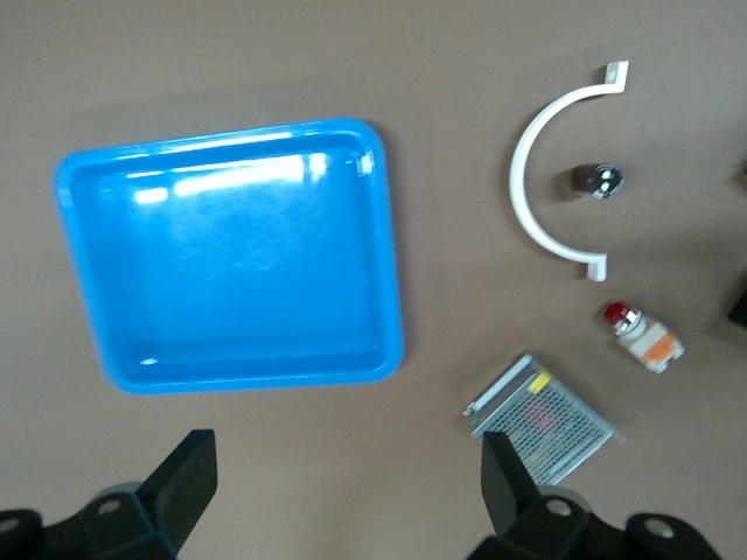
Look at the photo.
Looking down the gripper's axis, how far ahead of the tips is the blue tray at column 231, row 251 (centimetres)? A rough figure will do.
approx. 32 centimetres

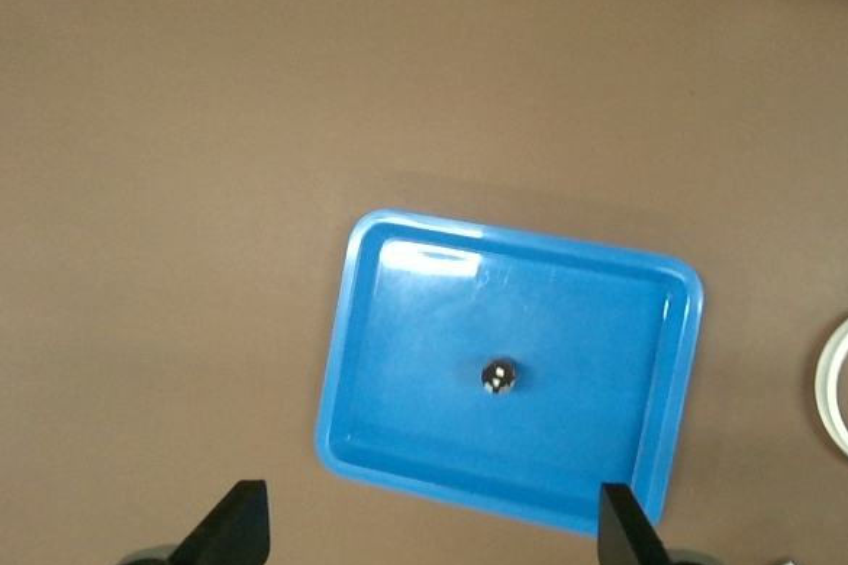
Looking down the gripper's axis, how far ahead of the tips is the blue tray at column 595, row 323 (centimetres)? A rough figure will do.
approx. 37 centimetres

